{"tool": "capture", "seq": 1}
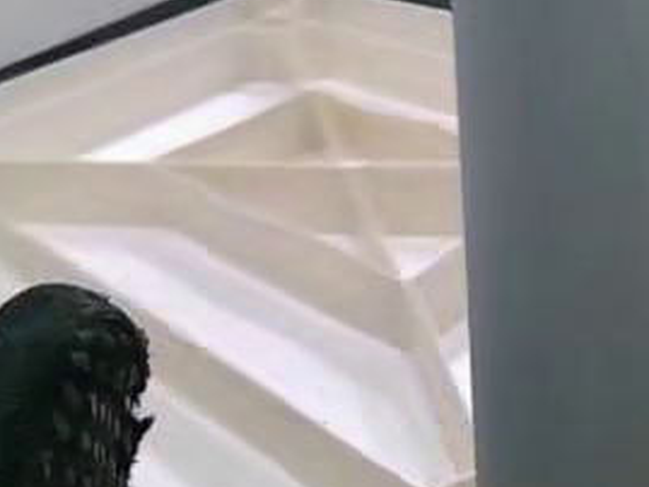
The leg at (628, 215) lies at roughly 8.5 centimetres from the camera.
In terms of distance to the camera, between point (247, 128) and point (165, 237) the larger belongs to point (247, 128).
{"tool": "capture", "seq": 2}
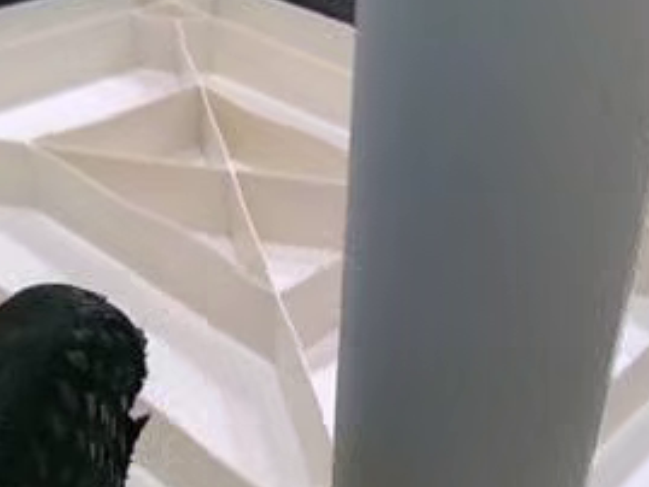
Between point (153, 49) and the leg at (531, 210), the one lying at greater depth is point (153, 49).
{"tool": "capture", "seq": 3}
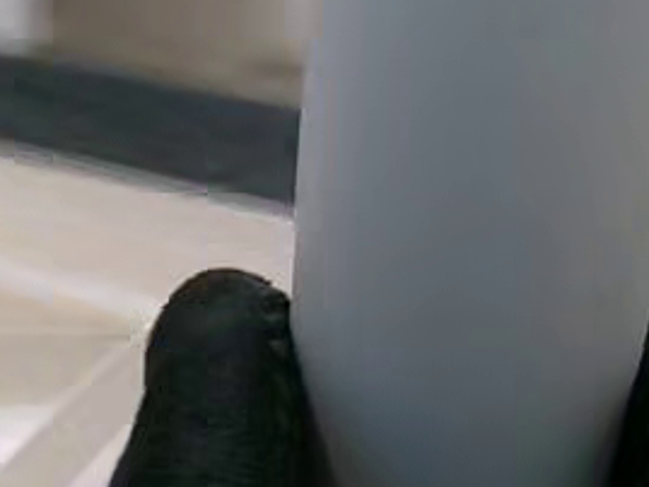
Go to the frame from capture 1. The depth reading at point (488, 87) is 8.9 centimetres.
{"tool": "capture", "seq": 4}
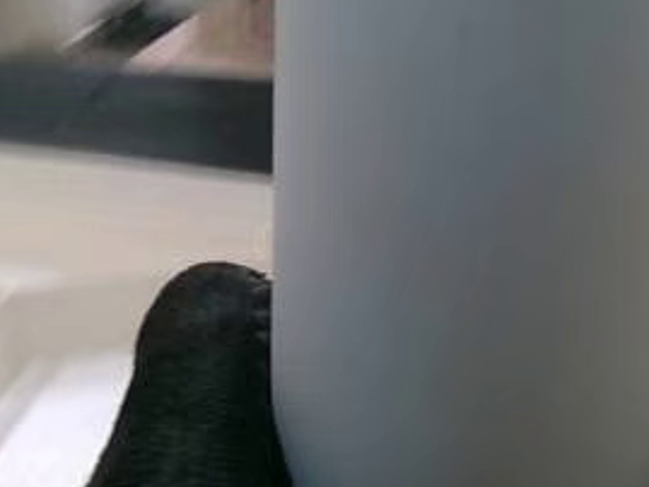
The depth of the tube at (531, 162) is 5.7 centimetres.
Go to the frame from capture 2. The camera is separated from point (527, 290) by 10.8 centimetres.
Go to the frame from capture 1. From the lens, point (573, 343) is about 9.2 centimetres away.
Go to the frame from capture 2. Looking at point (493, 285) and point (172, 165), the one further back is point (172, 165).
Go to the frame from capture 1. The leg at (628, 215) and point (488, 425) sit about 3.0 centimetres from each other.
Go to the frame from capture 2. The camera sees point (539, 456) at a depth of 12.1 centimetres.
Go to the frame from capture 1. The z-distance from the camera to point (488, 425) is 10.4 centimetres.
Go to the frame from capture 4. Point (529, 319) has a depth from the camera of 5.9 centimetres.
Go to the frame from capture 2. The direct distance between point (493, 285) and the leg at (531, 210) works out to 0.9 centimetres.
